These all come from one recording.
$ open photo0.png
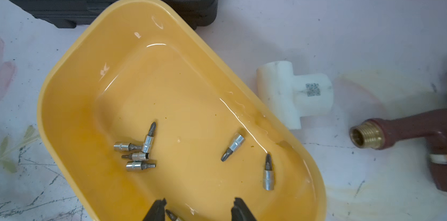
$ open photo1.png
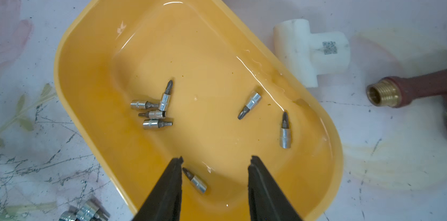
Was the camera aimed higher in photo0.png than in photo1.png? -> yes
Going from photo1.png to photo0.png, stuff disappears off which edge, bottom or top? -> bottom
